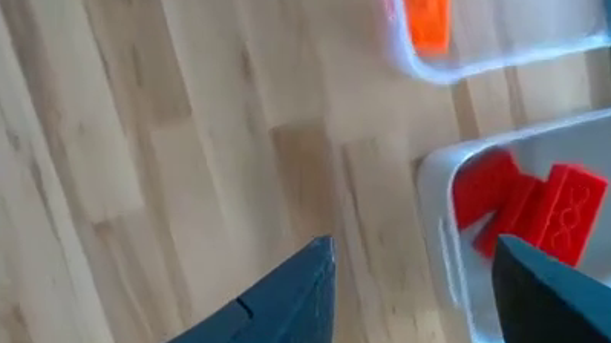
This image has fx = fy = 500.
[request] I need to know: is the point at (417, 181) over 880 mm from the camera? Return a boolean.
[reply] False
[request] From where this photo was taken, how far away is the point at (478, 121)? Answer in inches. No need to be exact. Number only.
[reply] 14
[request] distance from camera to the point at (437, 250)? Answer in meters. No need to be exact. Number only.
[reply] 0.37
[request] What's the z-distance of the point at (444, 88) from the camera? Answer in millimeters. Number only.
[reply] 353
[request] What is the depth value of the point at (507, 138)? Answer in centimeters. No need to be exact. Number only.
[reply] 33
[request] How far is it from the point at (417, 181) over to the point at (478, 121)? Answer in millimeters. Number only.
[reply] 65
